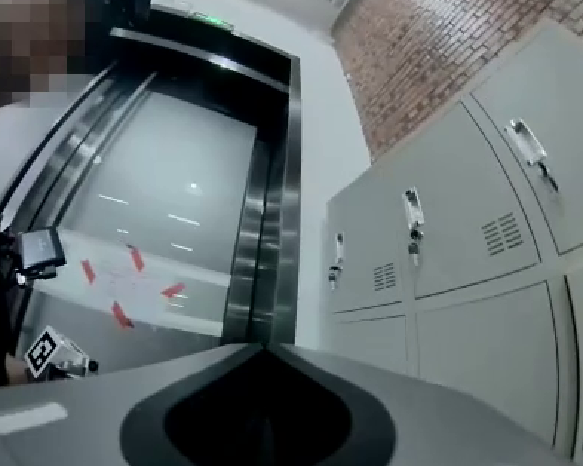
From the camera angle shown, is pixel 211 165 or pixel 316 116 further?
pixel 316 116

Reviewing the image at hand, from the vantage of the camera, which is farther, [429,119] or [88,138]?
[88,138]

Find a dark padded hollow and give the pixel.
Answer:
[258, 353]

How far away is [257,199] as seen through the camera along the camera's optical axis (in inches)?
40.68

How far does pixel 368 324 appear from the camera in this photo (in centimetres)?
53.9

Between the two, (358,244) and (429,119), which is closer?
(429,119)

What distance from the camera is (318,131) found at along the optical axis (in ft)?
3.964

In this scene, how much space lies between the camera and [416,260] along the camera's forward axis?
47.4 cm

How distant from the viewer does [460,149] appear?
425mm

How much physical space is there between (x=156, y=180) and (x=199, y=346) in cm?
68.8

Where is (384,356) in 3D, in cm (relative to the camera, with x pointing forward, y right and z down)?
(46.1, 21.8, 28.2)

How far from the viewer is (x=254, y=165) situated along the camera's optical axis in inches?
43.80

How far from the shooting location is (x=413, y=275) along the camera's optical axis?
0.470 meters

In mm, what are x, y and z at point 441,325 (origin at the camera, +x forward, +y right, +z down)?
(374, 290, 175)

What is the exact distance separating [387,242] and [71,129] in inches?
52.03

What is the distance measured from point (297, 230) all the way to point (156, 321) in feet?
1.908

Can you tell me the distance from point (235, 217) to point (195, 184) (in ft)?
0.760

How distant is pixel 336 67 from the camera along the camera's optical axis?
6.417 ft
